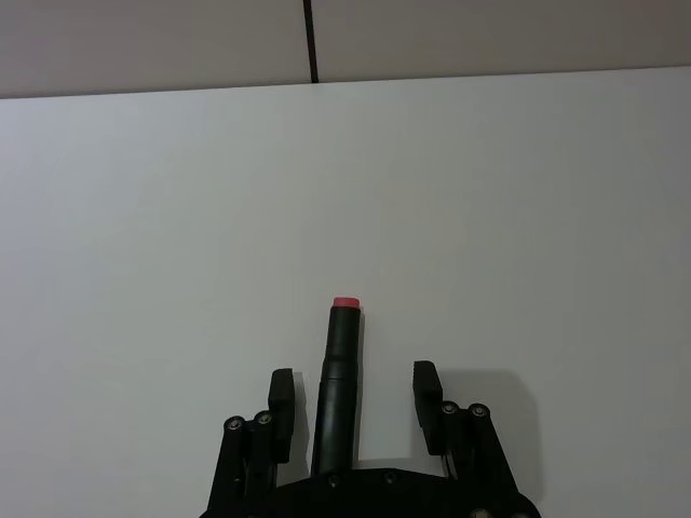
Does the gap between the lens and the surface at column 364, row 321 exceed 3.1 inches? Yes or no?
Yes.
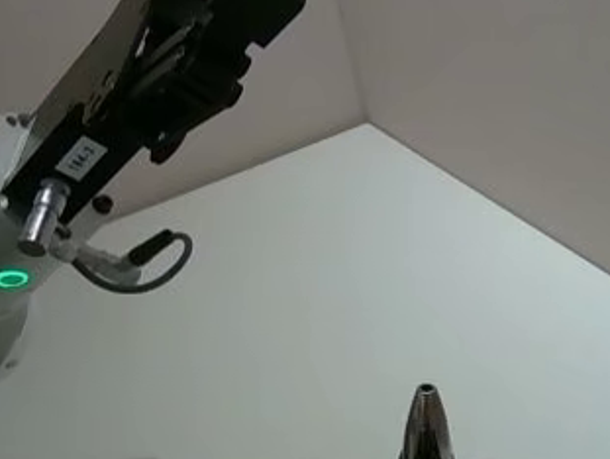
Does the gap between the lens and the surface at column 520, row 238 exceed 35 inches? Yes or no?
No.
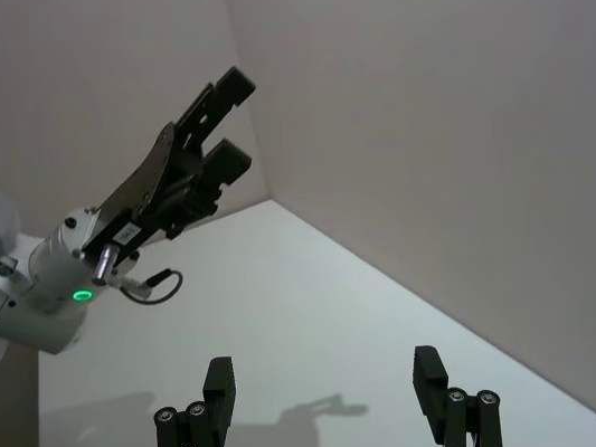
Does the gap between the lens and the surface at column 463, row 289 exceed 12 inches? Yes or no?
Yes.
